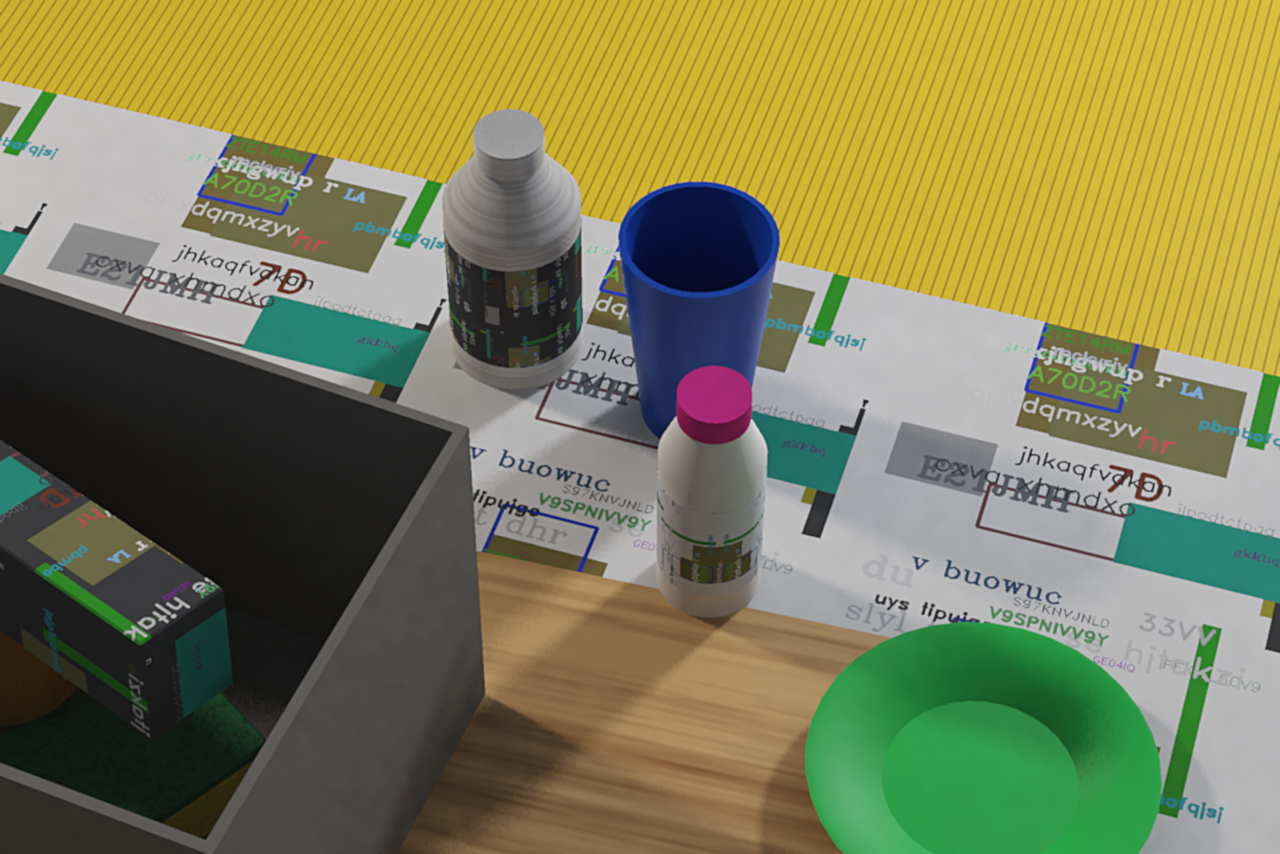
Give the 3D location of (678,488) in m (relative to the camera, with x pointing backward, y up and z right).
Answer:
(-1.187, -0.025, 0.015)

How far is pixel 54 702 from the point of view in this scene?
3.781 ft

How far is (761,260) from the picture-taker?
126.2 cm

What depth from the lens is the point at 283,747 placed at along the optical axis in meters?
1.004

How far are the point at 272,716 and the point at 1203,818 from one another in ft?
1.241

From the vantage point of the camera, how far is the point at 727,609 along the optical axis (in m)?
1.243

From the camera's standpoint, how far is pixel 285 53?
235.7 centimetres

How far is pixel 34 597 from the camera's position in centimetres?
106.9

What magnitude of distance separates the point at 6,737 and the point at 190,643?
0.147 metres

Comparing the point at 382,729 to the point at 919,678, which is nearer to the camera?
the point at 382,729

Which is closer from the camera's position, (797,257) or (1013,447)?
(1013,447)

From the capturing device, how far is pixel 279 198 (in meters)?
1.406

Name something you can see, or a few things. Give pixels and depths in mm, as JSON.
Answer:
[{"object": "cup", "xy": [694, 258], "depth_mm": 1287}]

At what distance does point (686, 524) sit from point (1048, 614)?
0.166 meters

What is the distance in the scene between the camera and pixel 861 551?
1270 mm

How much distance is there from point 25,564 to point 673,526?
0.276 meters

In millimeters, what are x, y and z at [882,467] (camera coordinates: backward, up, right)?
(-1300, -18, 107)

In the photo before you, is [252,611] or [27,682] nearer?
[27,682]
